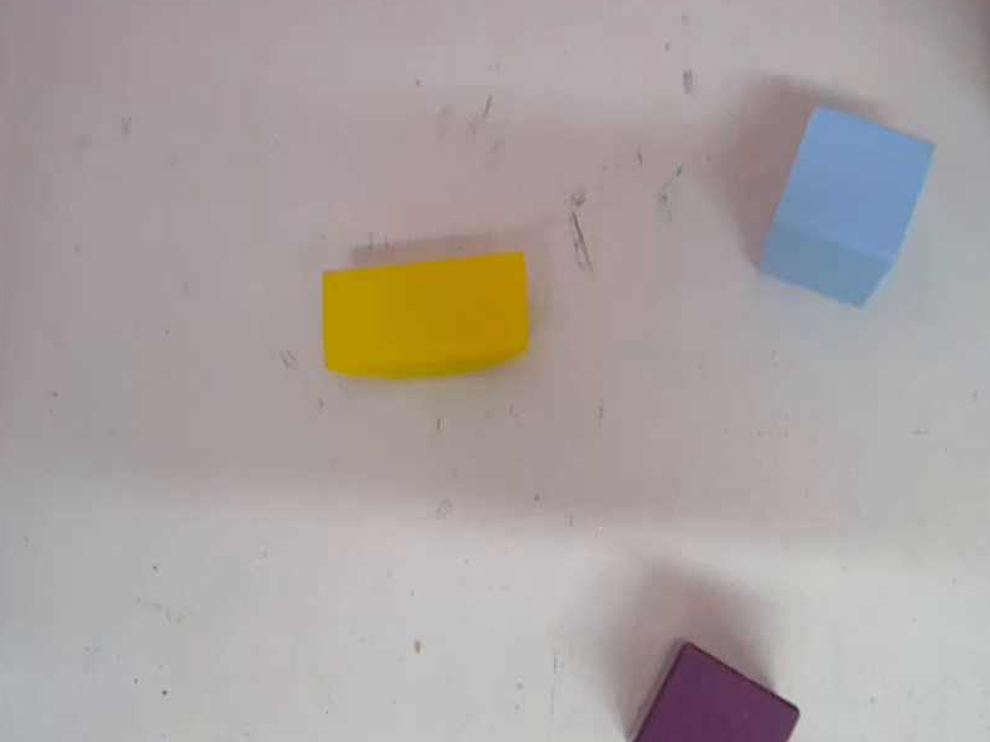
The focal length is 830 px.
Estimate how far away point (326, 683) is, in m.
0.216
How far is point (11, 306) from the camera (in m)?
0.236
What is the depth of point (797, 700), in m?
0.207
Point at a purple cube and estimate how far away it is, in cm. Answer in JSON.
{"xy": [715, 730], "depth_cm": 18.0}
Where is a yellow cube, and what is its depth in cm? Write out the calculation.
Pixel: (420, 320)
Opposite edges: (323, 330), (526, 308)
Apparent size = √((526 - 323)² + (330 - 308)²) = 204 px
Actual size ≈ 5.3 cm
Depth = focal length × actual size / apparent size = 830 × 5.3 / 204 = 21.6 cm
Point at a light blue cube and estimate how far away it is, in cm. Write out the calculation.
Pixel: (854, 187)
Opposite edges: (786, 186), (906, 229)
Apparent size = √((906 - 786)² + (229 - 186)²) = 127 px
Actual size ≈ 2.9 cm
Depth = focal length × actual size / apparent size = 830 × 2.9 / 127 = 19.0 cm
